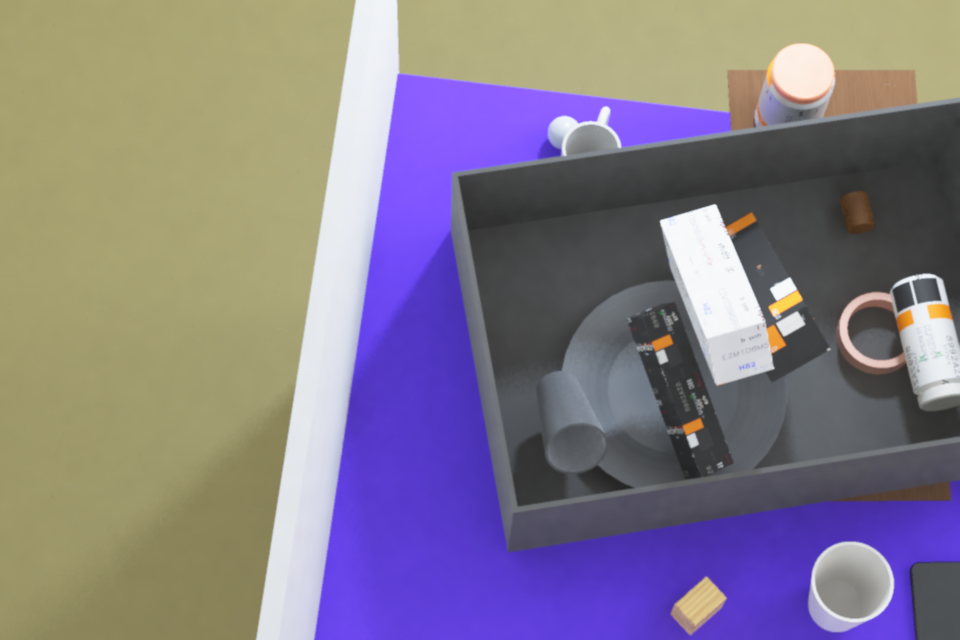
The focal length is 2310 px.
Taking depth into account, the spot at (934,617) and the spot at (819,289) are 1.3 feet apart.
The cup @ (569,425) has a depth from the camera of 8.3 feet.
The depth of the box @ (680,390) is 8.5 feet.
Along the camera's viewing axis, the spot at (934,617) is 8.5 feet out.
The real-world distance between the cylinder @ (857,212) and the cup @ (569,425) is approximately 1.5 feet.
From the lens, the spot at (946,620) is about 8.5 feet away.
